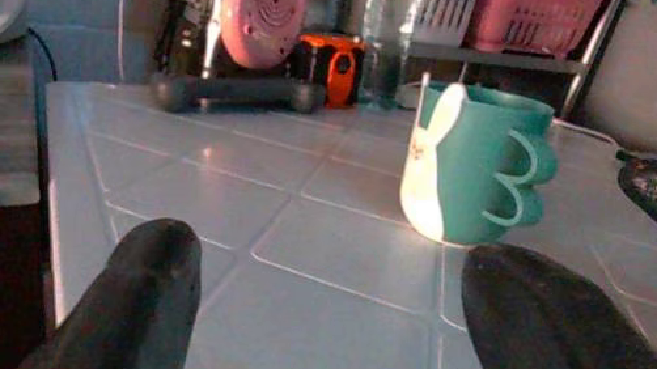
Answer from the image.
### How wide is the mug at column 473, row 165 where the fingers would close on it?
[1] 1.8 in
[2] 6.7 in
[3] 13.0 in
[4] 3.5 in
[4]

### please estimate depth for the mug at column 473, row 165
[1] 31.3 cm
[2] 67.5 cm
[1]

